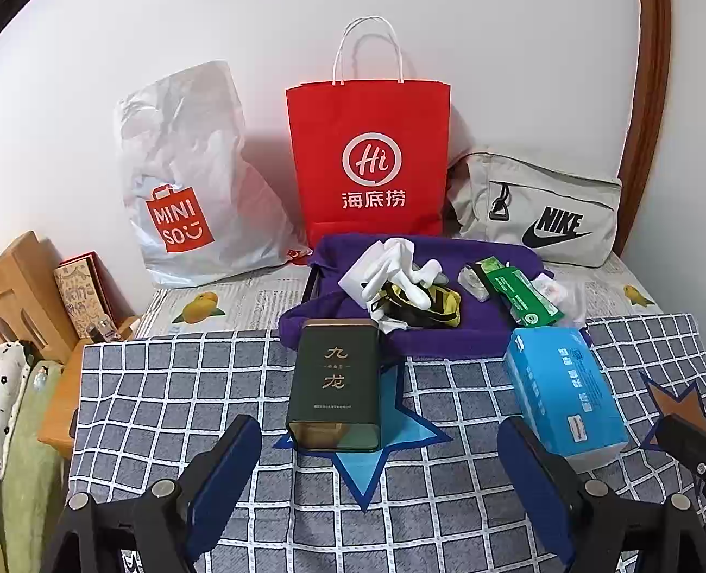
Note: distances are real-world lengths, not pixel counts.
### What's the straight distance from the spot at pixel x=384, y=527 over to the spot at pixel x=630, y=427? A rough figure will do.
304 mm

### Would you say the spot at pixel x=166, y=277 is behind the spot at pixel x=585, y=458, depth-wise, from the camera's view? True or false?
true

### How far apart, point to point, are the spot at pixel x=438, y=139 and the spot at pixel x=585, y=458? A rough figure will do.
439 mm

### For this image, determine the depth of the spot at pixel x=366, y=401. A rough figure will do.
265 mm

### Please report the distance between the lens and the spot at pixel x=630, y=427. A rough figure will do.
261 mm

